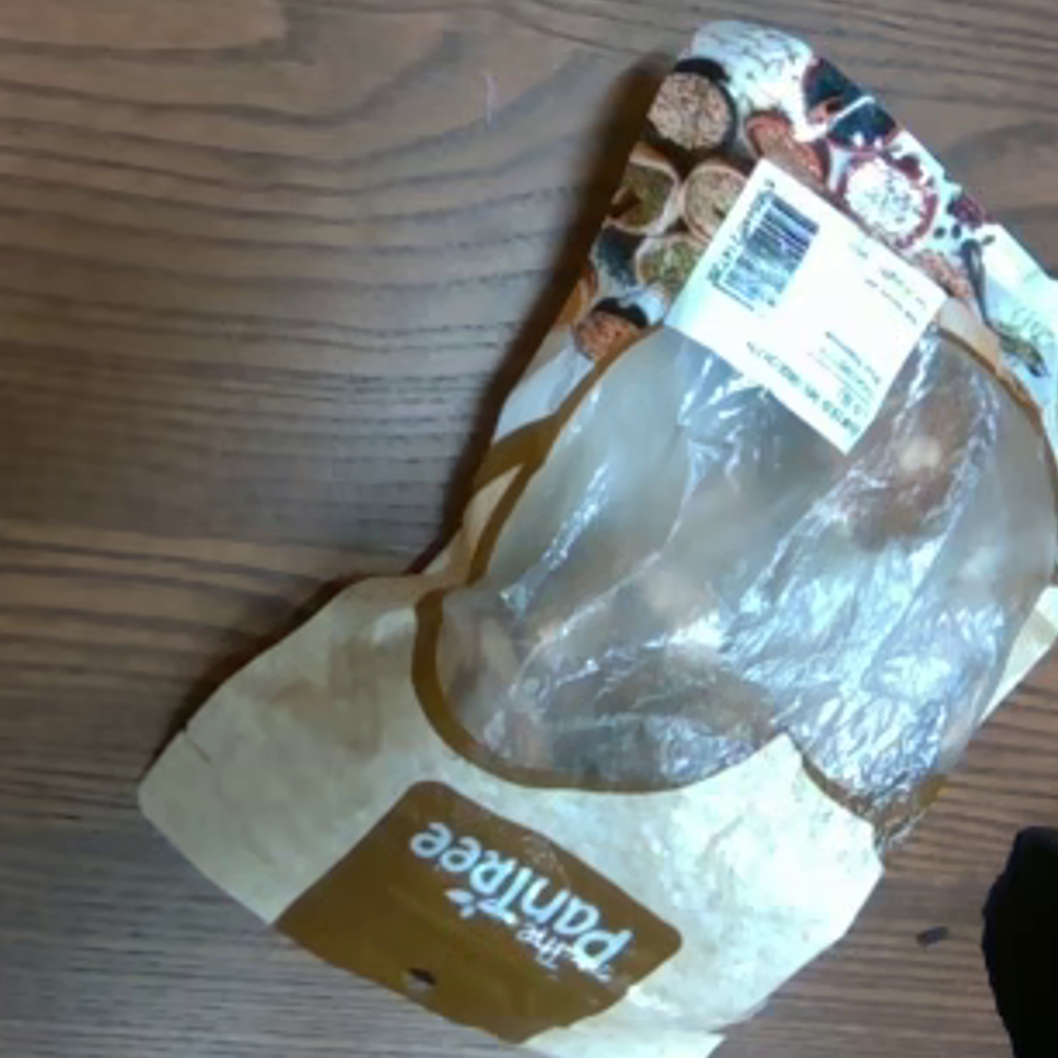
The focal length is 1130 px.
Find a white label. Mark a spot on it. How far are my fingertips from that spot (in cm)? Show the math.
Where the fingertips would meet: pixel (437, 878), depth ~ 9.5 cm
White label: pixel (807, 302), depth ~ 21.6 cm
Ahead = object depth - fingertip depth = 21.6 - 9.5 = 12.1 cm
Right of the fingertips ~ 7.0 cm
Down from the fingertips ~ -6.8 cm
Total distance = sqrt(ahead**2 + right**2 + down**2) = sqrt(12.1**2 + 7.0**2 + (-6.8)**2) = 15.5 cm
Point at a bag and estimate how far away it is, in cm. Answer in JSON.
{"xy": [554, 783], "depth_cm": 22.1}
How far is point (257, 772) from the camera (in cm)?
25.2
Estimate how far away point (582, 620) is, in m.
0.22
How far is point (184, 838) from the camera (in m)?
0.26
